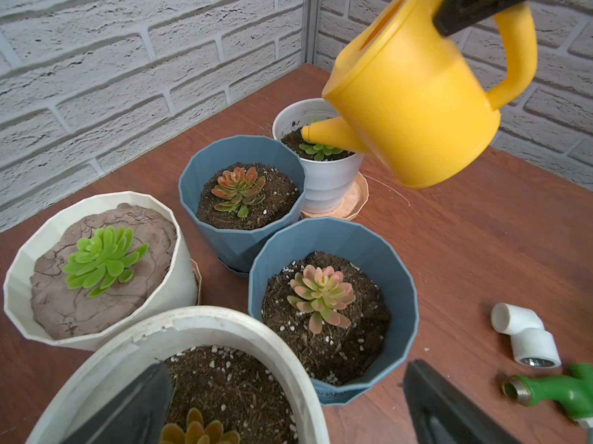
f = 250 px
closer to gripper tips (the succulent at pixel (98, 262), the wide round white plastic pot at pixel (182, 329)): the wide round white plastic pot
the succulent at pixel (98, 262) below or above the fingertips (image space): above
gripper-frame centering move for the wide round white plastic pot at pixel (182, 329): left 3.0 inches; down 2.0 inches
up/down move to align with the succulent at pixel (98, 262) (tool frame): down 1.3 inches
